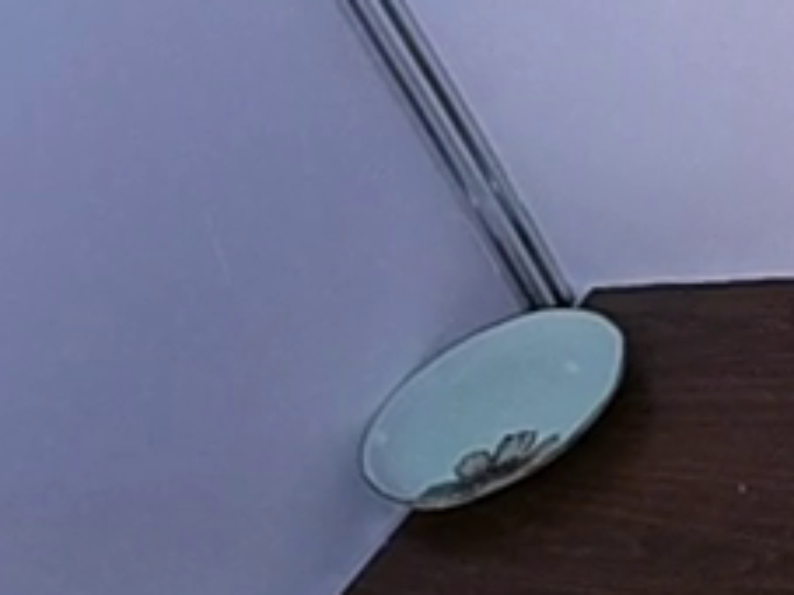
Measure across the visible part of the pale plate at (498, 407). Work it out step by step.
Real size ≈ 19.3 cm
Opposite edges: (373, 481), (619, 333)
Size in the image = √((619 - 373)² + (481 - 333)²) = 287 px
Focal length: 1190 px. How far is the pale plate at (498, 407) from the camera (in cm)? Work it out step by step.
Depth = focal length × real size / size in the image = 1190 × 19.3 / 287 = 80.0 cm
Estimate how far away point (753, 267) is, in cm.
77.2
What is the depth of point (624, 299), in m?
0.84
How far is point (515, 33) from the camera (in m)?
0.79
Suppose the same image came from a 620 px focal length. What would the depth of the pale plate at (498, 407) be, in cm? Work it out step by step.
Depth = focal length × real size / size in the image = 620 × 19.3 / 287 = 41.7 cm
